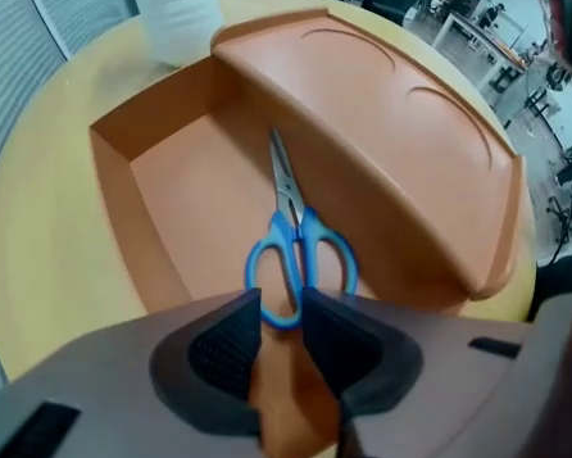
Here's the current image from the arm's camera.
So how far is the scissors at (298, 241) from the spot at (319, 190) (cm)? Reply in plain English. Straight-line distance, the scissors at (298, 241) to the spot at (319, 190): 4.1 cm.
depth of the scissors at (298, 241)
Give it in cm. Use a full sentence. The scissors at (298, 241) are at a depth of 13.9 cm.
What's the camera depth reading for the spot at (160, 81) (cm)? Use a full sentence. Seen from the camera, the spot at (160, 81) lies at a depth of 10.2 cm.
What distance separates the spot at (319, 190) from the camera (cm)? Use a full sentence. The spot at (319, 190) is at a depth of 14.2 cm.
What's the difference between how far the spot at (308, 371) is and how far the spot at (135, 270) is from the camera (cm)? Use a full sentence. Depth-wise, the spot at (308, 371) exceeds the spot at (135, 270) by 3.8 cm.
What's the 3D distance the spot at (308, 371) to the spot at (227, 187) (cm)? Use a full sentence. A straight line from the spot at (308, 371) to the spot at (227, 187) would be 14.4 cm long.
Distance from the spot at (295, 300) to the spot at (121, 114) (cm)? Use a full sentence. Taking depth into account, the spot at (121, 114) and the spot at (295, 300) are 18.8 cm apart.
